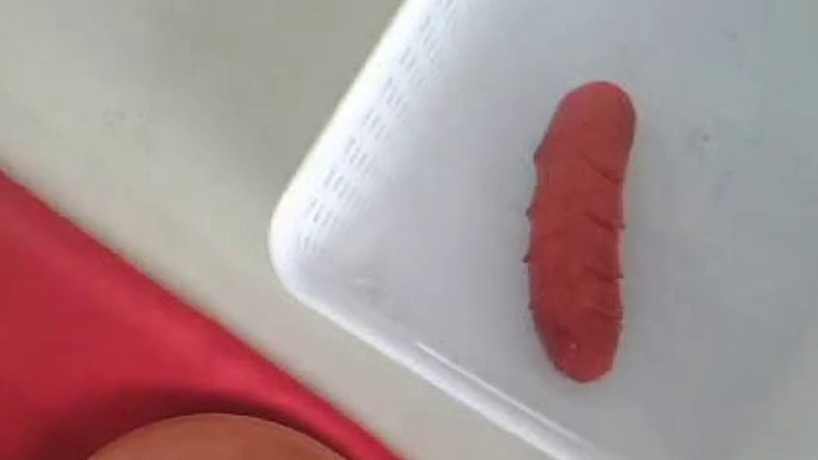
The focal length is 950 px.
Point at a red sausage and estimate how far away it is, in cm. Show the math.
Location: (584, 149)
Endpoints: (568, 373), (587, 86)
Apparent size = √((587 − 568)² + (373 − 86)²) = 288 px
True size ≈ 9.3 cm
Distance from the camera = focal length × true size ÷ apparent size = 950 × 9.3 ÷ 288 = 30.7 cm
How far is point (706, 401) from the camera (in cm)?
29.9
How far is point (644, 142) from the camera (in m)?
0.316
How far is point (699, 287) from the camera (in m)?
0.305
